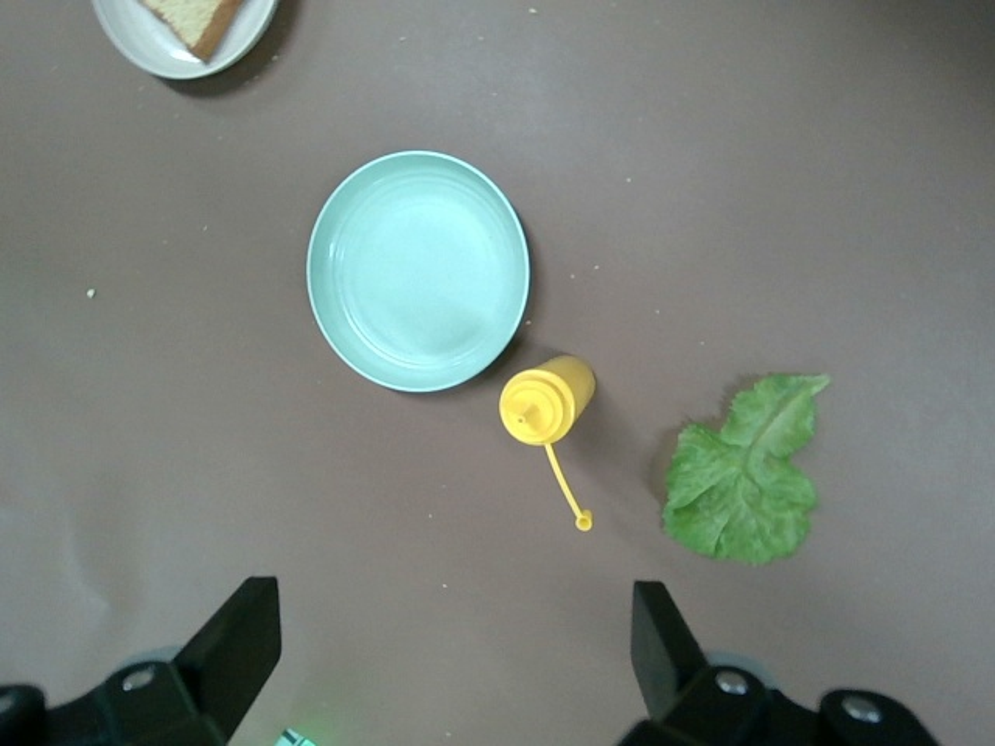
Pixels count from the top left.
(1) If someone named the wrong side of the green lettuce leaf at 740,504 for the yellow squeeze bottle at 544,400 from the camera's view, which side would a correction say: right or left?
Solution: Left
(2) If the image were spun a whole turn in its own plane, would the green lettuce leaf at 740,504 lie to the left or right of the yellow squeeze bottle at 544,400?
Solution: Right
